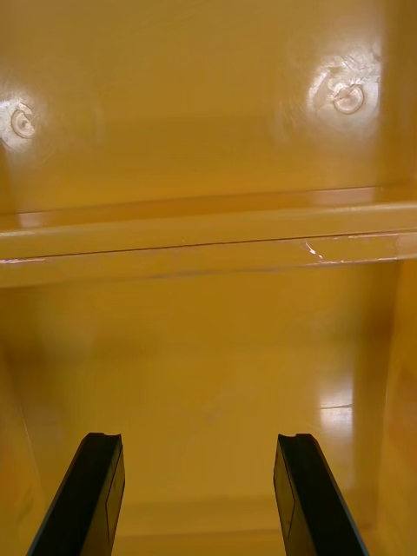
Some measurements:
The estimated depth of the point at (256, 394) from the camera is 27.9 centimetres.
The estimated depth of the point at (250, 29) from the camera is 20.6 centimetres.
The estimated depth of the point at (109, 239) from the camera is 17.8 centimetres.
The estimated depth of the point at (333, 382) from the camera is 27.6 centimetres.
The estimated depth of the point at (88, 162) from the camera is 22.7 centimetres.
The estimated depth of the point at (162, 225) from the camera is 17.7 centimetres.
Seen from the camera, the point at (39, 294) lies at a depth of 25.3 centimetres.
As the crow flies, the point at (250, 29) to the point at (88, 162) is 13.0 centimetres.
